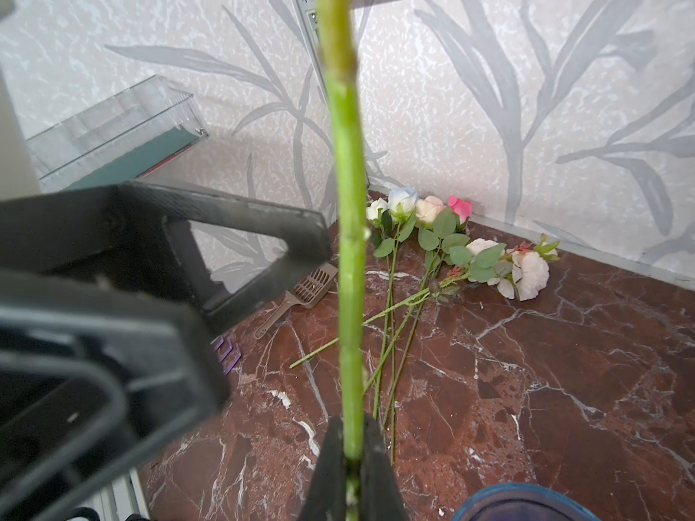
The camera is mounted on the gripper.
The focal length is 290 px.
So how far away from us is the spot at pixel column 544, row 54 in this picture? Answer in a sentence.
Relative to the camera, the spot at pixel column 544, row 54 sits at a depth of 0.382 metres.
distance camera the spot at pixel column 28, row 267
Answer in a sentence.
The distance from the camera to the spot at pixel column 28, row 267 is 0.081 metres.
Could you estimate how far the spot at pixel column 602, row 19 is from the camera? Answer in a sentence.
In this image, the depth of the spot at pixel column 602, row 19 is roughly 0.327 metres.
